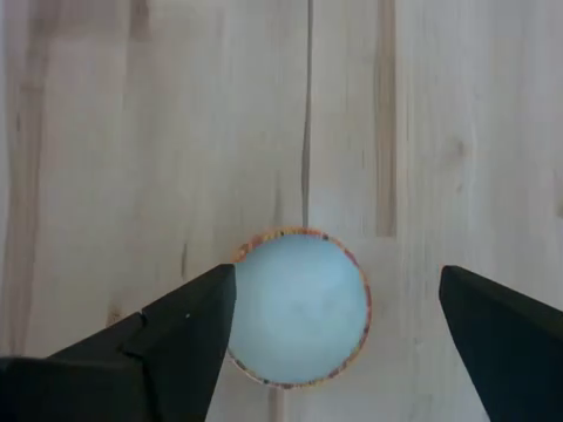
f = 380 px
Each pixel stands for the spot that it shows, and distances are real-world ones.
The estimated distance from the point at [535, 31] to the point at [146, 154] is 233 mm.
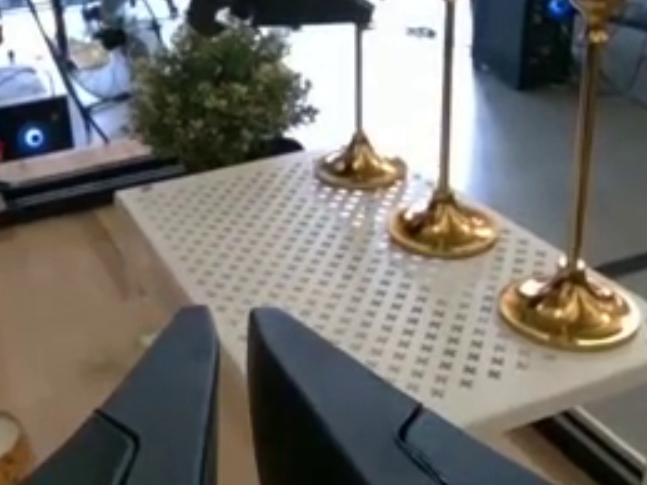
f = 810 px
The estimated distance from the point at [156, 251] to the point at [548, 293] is 233 mm.
